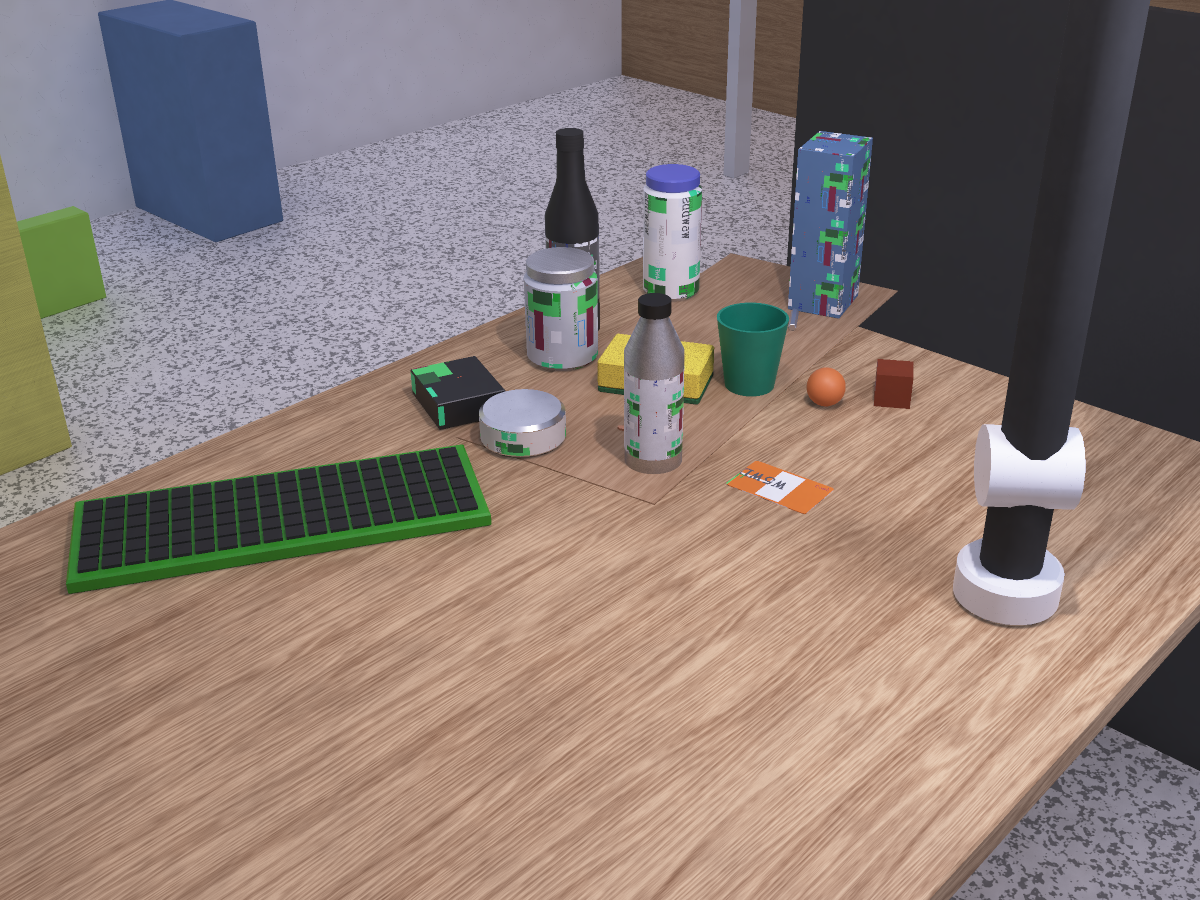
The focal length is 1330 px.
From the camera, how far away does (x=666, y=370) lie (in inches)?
47.30

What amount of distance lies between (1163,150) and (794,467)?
66.1 cm

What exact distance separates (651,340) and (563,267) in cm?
23.5

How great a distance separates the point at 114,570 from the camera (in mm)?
1107

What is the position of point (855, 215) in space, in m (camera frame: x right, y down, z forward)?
(0.292, -0.268, 1.514)

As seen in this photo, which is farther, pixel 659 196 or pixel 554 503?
pixel 659 196

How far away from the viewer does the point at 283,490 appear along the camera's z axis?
1.21 metres

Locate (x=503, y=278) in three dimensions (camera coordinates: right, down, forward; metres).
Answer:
(-0.244, -0.435, 3.360)

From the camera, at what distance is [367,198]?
3.89 m

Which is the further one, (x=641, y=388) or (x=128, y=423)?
(x=128, y=423)

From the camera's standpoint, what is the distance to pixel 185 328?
3123mm

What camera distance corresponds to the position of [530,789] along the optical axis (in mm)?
904

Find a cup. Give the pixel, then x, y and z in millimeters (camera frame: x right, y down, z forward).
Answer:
(751, 348), at (154, -103, 1350)

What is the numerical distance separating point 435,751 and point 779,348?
2.009 feet

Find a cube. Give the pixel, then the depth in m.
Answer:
[893, 383], 1.351 m

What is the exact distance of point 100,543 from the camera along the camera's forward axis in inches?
44.97

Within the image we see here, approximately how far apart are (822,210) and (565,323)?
331mm

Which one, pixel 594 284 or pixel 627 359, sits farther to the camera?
pixel 594 284

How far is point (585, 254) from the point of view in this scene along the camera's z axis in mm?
1423
